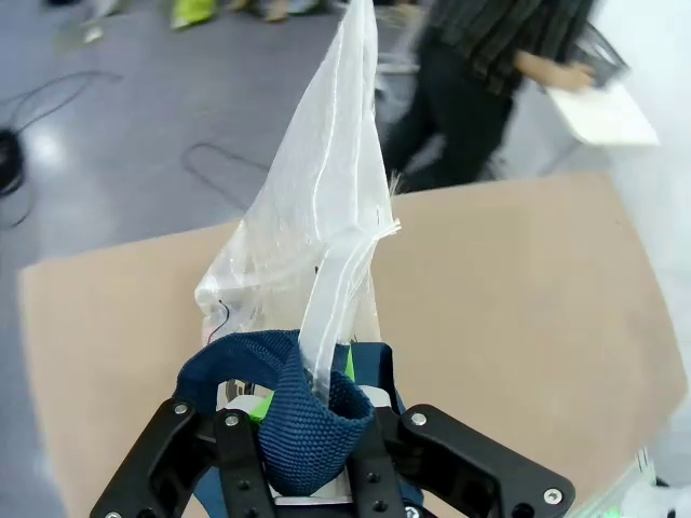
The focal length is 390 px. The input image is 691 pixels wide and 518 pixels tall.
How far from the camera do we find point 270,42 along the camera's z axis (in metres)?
1.957

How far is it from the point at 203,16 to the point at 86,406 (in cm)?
232.7

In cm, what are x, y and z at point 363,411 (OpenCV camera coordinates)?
(0.3, 3.8, 10.8)

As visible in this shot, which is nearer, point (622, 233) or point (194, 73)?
point (622, 233)

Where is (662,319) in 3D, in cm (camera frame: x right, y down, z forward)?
(70.9, 9.4, 69.7)

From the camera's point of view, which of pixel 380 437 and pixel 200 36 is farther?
pixel 200 36

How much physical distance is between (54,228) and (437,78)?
5.091 ft

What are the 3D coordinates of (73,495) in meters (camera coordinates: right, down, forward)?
(-0.337, 0.261, 0.331)

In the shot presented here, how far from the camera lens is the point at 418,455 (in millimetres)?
105

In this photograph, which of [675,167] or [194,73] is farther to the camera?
[194,73]

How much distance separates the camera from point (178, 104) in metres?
1.638

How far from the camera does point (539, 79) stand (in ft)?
2.711

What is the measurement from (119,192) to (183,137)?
1.266ft

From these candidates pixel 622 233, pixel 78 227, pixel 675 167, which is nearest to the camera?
pixel 622 233

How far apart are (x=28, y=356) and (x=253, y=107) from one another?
1649mm

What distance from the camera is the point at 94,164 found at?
1425mm

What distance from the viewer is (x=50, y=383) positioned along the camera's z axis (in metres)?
0.373

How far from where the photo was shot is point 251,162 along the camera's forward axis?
5.289 ft

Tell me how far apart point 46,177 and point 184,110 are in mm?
733

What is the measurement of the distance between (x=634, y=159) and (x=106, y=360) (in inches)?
63.21

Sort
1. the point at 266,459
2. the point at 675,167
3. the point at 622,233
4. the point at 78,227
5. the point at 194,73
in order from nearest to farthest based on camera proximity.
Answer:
the point at 266,459 < the point at 622,233 < the point at 675,167 < the point at 78,227 < the point at 194,73

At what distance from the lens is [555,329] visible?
59.4cm

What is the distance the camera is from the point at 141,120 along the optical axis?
1.558m
